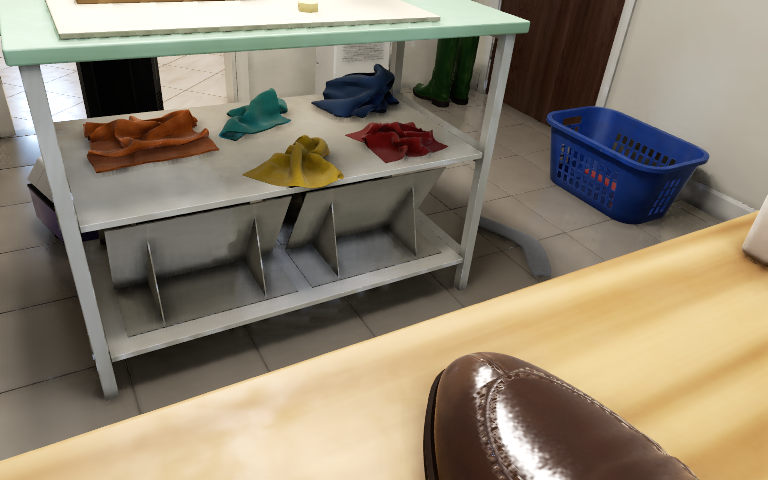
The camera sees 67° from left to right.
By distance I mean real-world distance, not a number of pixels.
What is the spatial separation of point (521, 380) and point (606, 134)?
99.59 inches

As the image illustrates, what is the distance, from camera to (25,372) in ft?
4.516

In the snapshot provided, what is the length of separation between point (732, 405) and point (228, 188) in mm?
1114

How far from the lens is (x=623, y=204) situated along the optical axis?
217.3cm

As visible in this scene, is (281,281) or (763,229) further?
(281,281)

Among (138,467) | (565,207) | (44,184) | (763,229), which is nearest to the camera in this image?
(138,467)

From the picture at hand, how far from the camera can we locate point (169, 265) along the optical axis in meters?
1.470

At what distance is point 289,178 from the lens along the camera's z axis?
4.278ft

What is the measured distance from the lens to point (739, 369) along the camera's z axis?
12.46 inches

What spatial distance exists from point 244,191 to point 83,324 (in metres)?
0.649

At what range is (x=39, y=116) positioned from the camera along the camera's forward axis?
3.153 ft

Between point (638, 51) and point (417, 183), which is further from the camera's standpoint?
point (638, 51)

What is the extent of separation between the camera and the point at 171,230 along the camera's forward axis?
1322 mm

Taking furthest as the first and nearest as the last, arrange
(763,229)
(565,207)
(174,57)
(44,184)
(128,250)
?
(174,57)
(565,207)
(44,184)
(128,250)
(763,229)

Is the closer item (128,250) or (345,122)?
(128,250)

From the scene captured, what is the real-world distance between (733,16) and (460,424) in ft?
7.969

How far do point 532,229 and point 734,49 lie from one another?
0.999 metres

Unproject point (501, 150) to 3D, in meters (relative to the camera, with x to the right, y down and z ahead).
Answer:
(0.552, -0.421, 2.725)

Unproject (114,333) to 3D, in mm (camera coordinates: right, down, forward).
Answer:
(-623, 216, 1340)

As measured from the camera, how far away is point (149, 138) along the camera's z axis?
1.424 m

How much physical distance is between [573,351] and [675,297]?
9.9cm

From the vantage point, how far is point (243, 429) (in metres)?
0.258

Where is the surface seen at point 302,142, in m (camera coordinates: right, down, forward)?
(-0.199, -0.238, 1.414)
